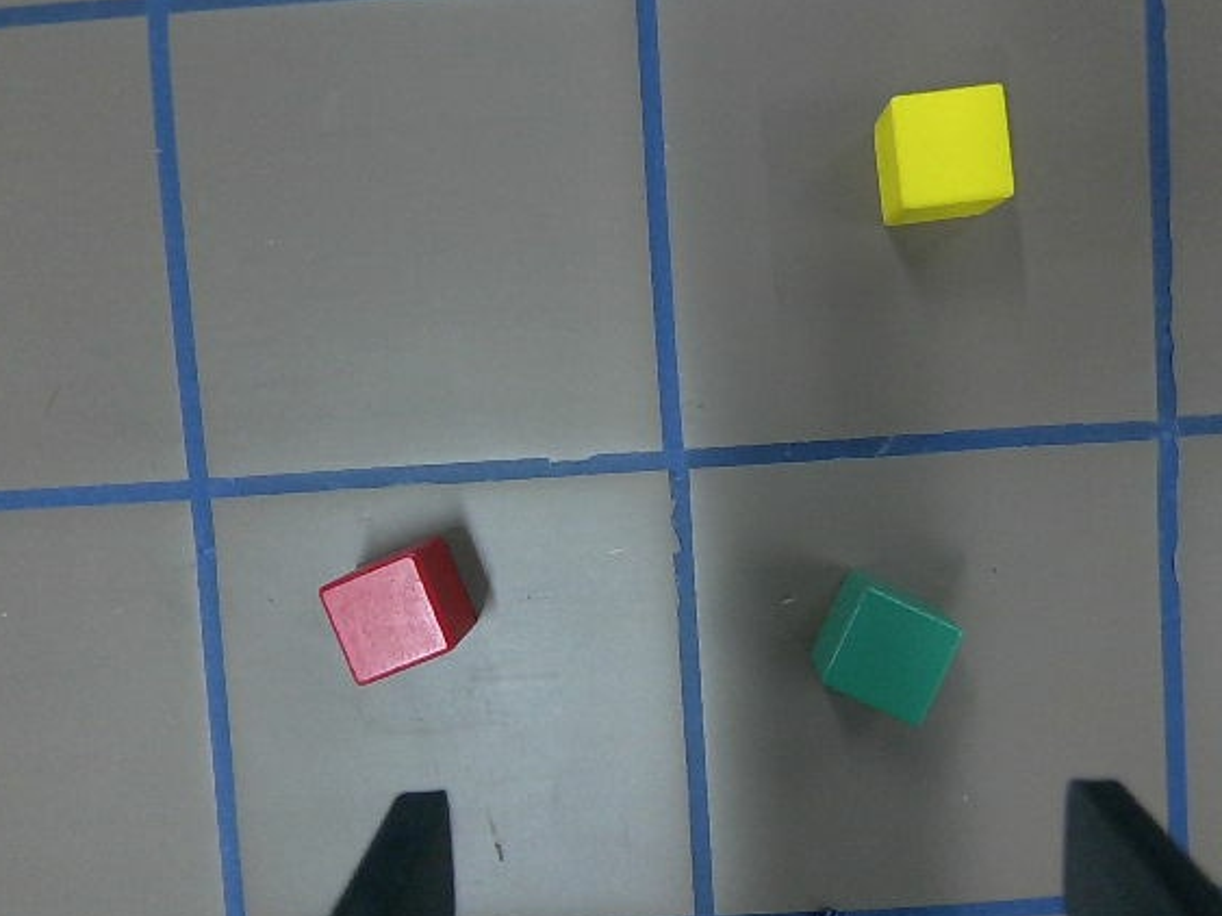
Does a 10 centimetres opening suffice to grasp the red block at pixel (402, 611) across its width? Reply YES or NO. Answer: YES.
